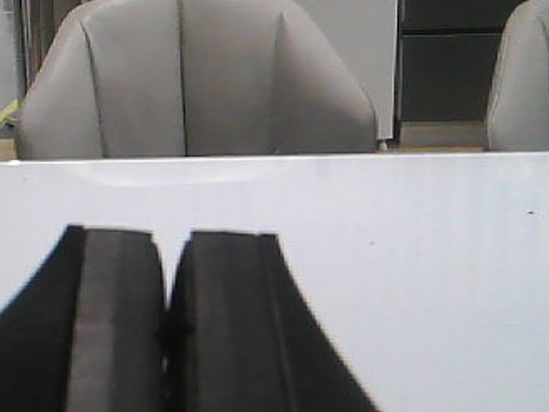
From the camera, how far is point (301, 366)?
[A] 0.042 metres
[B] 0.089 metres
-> [B]
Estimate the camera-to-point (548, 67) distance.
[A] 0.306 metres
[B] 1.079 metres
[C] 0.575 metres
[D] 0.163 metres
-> [B]
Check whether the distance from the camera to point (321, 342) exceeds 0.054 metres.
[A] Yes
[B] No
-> [A]
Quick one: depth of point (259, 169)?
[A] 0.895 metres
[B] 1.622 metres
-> [A]
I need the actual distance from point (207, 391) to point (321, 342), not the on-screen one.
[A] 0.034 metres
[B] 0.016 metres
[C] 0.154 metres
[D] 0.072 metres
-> [B]
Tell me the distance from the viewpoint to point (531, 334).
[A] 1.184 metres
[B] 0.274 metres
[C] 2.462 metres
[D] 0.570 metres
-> [D]
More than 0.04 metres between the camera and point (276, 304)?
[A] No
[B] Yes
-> [B]
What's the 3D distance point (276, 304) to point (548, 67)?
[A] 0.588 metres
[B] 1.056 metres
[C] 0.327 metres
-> [B]
